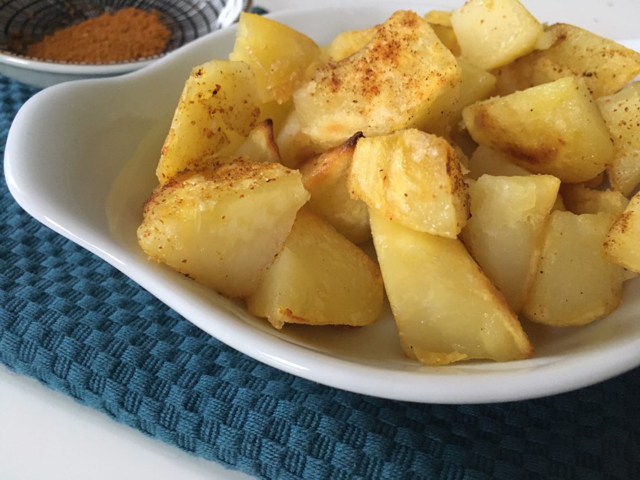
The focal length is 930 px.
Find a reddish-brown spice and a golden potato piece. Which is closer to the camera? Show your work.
Reddish-brown spice: at (106, 38), depth ~ 32.4 cm
Golden potato piece: at (222, 223), depth ~ 19.8 cm
Comparison: 19.8 < 32.4
Closer: golden potato piece
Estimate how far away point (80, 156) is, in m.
0.21
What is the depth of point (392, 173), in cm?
19.9
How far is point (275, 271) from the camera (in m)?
0.20
